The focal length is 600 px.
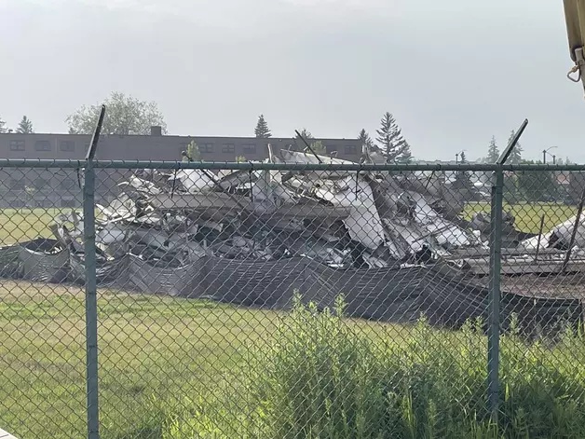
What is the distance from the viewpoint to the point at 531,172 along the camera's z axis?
4051 millimetres

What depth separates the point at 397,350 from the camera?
4191 millimetres

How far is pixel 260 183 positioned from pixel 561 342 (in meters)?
7.39

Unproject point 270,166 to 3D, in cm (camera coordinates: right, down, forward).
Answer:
(-12, -30, 335)

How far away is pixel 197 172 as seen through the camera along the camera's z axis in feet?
37.9

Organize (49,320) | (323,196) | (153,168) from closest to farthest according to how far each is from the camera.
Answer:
(153,168)
(49,320)
(323,196)

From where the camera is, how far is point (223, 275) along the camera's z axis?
9781 millimetres

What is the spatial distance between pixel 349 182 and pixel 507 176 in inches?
282

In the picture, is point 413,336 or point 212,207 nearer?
point 413,336

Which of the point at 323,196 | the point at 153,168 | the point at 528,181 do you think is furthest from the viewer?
the point at 323,196

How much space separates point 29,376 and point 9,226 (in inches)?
618

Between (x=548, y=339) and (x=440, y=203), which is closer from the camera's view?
(x=548, y=339)

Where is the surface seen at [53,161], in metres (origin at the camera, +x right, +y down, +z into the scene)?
(-1.19, -0.29, 2.98)

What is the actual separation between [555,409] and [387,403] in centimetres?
110

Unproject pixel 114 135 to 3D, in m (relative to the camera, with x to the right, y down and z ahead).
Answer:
(-16.19, -7.61, 54.44)

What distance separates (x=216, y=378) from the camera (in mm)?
5617

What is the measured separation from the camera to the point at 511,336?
4.50 meters

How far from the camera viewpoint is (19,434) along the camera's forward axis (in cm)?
437

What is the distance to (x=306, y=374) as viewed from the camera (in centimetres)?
381

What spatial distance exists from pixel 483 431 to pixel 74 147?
57.3m

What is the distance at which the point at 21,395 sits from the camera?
5223 mm

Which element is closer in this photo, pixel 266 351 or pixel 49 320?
pixel 266 351

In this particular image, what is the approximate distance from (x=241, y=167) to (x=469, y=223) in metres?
9.65
